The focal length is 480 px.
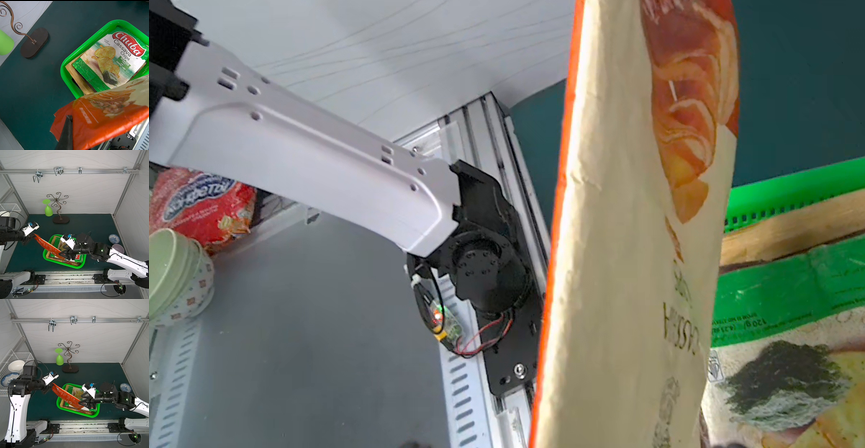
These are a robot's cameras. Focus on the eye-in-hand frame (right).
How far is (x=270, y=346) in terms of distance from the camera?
2.106 feet

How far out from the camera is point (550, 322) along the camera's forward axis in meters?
0.093

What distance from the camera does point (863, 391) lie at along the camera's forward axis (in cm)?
25.6

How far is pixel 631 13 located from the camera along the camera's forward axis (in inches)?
4.72

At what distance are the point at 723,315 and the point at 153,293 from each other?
2.171 feet

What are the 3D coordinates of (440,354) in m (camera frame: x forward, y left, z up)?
(0.529, 0.065, -0.126)

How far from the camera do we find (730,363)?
0.295m

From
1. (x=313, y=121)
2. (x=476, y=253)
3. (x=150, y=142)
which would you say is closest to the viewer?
(x=150, y=142)

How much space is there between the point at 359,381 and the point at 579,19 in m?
0.521

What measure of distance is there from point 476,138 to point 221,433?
1.454 ft

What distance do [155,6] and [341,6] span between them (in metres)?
0.367

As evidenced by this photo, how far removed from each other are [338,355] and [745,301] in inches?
17.85

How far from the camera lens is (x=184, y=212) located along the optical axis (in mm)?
808

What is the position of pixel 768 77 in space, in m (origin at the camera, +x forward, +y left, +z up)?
(0.541, -0.315, 0.164)

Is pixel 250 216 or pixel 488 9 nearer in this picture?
pixel 488 9

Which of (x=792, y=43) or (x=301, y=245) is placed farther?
(x=301, y=245)

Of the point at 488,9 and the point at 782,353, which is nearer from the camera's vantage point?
the point at 782,353

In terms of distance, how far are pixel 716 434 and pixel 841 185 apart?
20.1cm

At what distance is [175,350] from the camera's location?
2.335ft

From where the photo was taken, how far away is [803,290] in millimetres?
295

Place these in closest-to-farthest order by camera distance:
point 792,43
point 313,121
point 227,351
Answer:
1. point 313,121
2. point 792,43
3. point 227,351

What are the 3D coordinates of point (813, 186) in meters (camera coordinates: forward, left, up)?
(0.346, -0.235, 0.027)

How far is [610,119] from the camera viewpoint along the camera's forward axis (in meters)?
0.106
